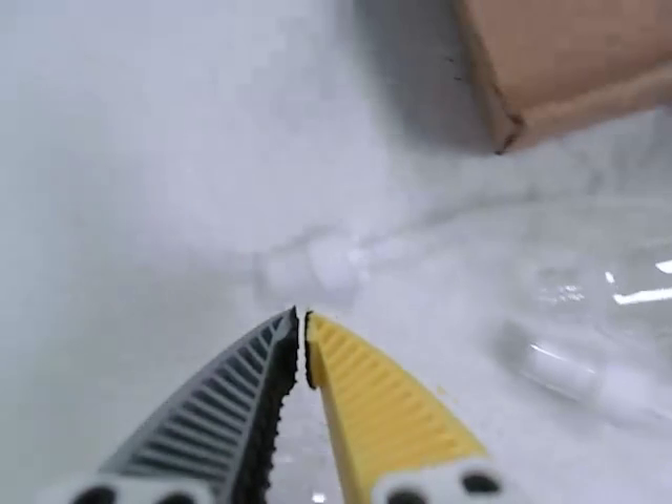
Judging by eye, the spot at (x=68, y=473) is 24.1 cm from the camera.
Depth comparison of the spot at (x=143, y=265) and the spot at (x=461, y=34): the farther is the spot at (x=143, y=265).
In this image, the depth of the spot at (x=654, y=102) is roughly 16.6 cm.
The direct distance between the spot at (x=461, y=34) and the spot at (x=68, y=473) works out to 27.5 cm.
Relative to the camera, the spot at (x=11, y=416) sits at a depth of 24.8 cm.
